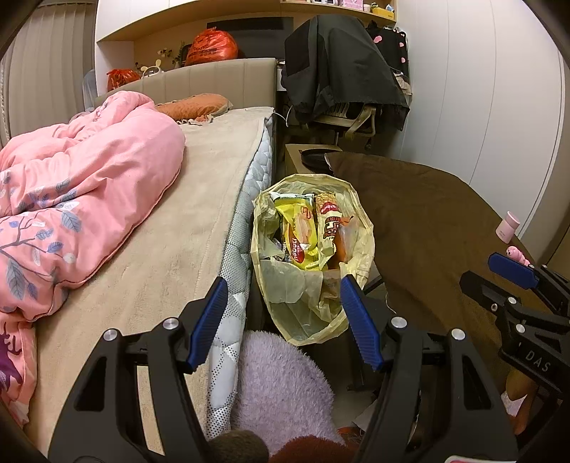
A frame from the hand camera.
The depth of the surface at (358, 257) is 28.4cm.
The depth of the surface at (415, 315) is 20.9cm.
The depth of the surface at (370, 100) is 90.3cm.
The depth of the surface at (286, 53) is 91.0cm.
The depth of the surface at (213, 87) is 109.0cm.
